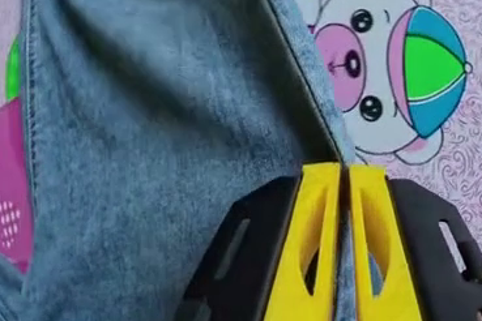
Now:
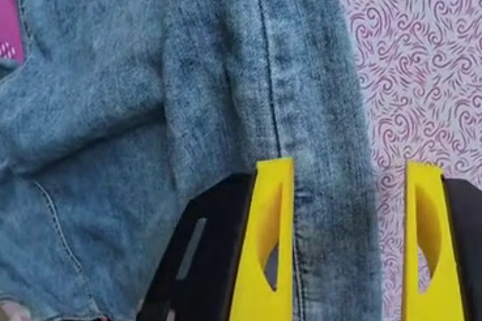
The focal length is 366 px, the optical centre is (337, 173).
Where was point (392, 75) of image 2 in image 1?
hidden
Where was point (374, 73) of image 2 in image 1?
hidden
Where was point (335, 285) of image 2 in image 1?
out of view
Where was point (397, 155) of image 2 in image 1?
out of view
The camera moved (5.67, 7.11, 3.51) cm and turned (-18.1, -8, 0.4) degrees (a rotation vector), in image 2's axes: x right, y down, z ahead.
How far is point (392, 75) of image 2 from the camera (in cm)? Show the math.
In image 1: hidden, so can't triangulate
Depth ≈ 18.7 cm
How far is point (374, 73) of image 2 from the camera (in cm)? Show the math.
In image 1: hidden, so can't triangulate
Depth ≈ 18.9 cm
